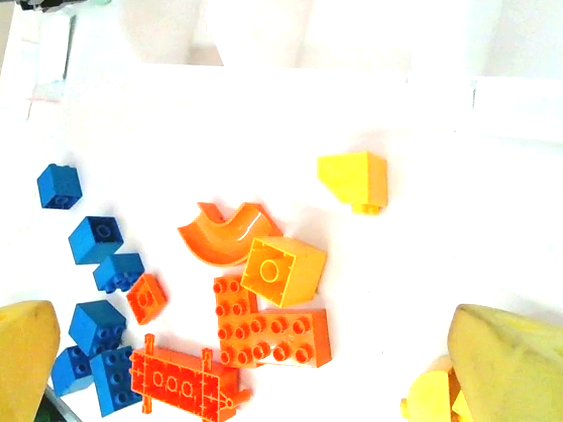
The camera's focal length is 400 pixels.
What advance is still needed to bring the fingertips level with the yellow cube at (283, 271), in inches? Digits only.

4.5

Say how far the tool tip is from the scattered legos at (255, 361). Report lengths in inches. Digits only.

7.7

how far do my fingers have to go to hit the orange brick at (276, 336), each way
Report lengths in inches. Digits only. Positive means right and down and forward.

[0.6, 5.1, 4.4]

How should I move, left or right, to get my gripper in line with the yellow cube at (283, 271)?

right

